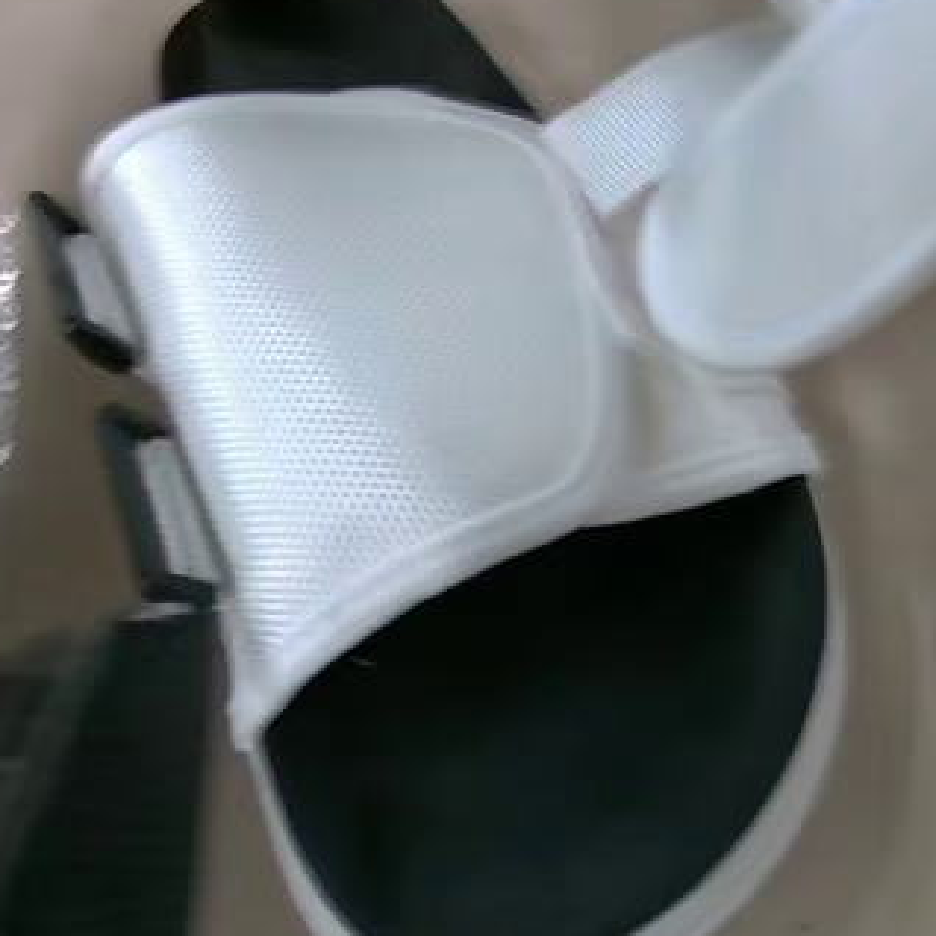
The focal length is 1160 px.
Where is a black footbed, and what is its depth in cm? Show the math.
Pixel: (519, 772)
Edges: (309, 870), (826, 629)
Size in the image = √((826 - 309)² + (870 - 629)²) = 570 px
True size ≈ 7.8 cm
Distance = focal length · true size / size in the image = 1160 · 7.8 / 570 = 15.9 cm
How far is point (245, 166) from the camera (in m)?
0.181
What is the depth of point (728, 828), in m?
0.147
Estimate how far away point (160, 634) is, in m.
0.088
